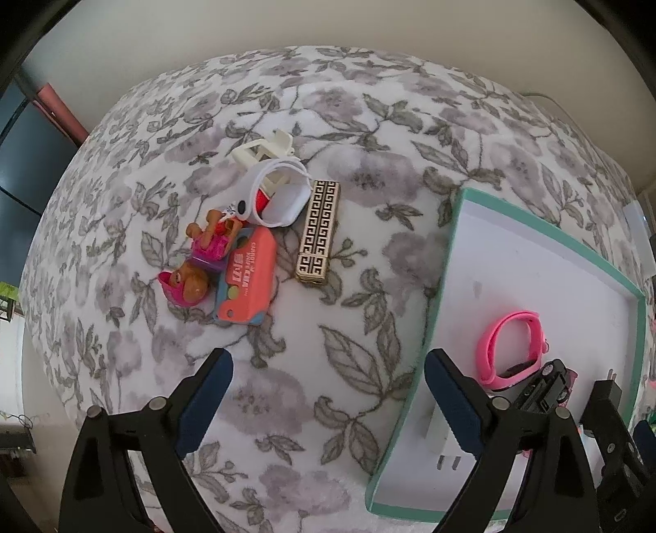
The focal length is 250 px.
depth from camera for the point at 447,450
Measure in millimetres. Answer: 112 millimetres
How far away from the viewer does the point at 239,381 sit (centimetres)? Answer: 16.7 centimetres
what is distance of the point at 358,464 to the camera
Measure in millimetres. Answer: 142 millimetres
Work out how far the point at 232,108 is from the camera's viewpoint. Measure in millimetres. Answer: 255 millimetres
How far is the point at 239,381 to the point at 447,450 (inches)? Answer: 5.9 inches
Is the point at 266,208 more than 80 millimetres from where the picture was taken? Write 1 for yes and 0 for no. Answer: 1
